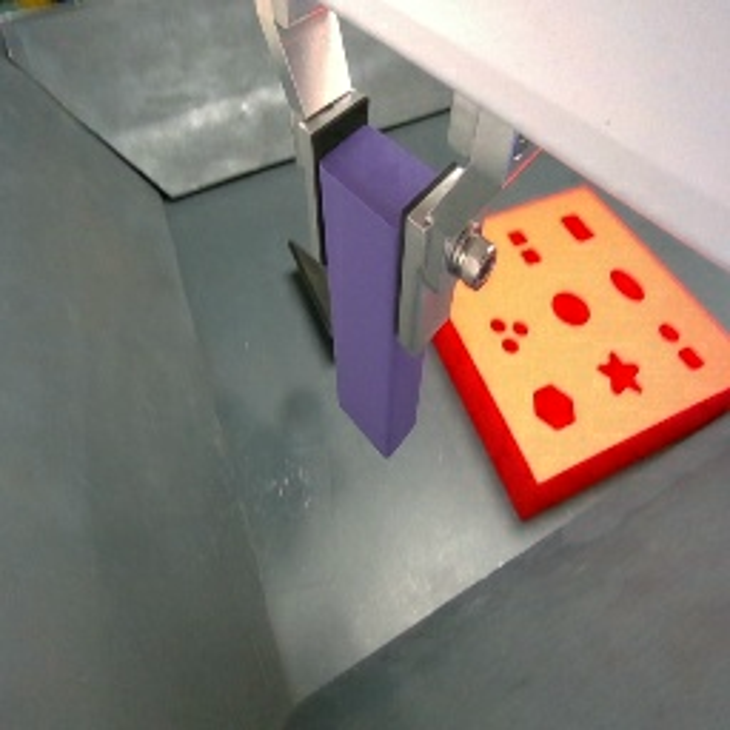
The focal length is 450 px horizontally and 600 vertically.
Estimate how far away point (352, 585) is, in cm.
34.9
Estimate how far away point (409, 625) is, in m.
0.334
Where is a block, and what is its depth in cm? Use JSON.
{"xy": [583, 355], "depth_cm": 39.5}
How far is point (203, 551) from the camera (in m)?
0.320
